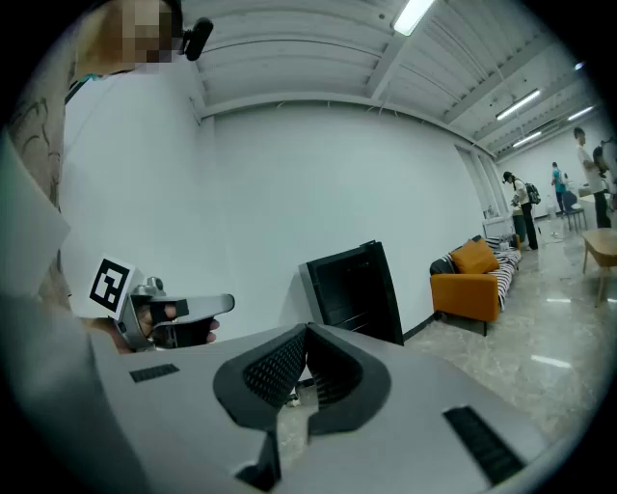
Prompt: Can you tell how far the surface at column 277, row 122 is from the camera, in centimetres?
Response: 115.6

Prompt: I'm trying to figure out if the surface at column 263, row 303 or the surface at column 441, row 247 is closer to the camera. Which?
Response: surface at column 263, row 303

Prompt: Camera-to-surface at column 365, row 255 range, in centimetres?
Response: 76.6

Prompt: what depth is the surface at column 222, row 328 at
Report lengths in centimetres.
Response: 91.3

Prompt: How far is the surface at column 414, row 330 from me, looking through this camera, in centimetres?
Response: 117.6

Prompt: From the viewpoint of this shot, is the surface at column 269, row 159 under 60cm away?
Response: No

